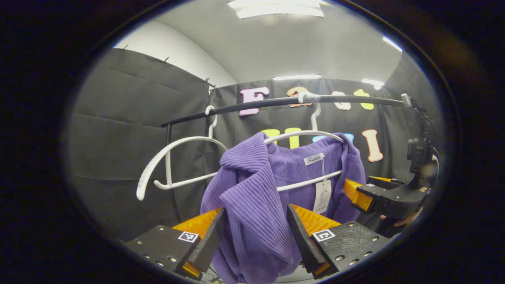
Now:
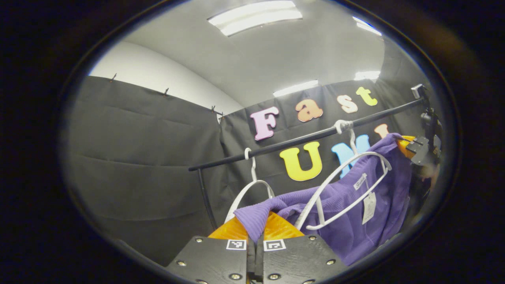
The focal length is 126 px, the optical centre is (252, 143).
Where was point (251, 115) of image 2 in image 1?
[242, 91]
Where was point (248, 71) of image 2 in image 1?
[253, 52]
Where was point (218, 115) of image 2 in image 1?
[210, 87]
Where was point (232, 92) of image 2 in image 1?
[233, 69]
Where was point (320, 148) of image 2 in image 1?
[301, 136]
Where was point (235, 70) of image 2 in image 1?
[241, 48]
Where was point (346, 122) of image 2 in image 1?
[312, 95]
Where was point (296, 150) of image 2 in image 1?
[277, 131]
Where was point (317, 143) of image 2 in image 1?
[298, 130]
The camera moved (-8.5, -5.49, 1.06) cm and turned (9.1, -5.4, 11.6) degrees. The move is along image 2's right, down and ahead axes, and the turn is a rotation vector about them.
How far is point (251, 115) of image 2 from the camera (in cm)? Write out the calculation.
In image 1: (242, 91)
Lens distortion: too large to triangulate
Depth by eye ≈ 126.6 cm
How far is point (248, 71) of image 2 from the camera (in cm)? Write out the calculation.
In image 1: (253, 52)
Lens distortion: too large to triangulate
Depth by eye ≈ 212.3 cm
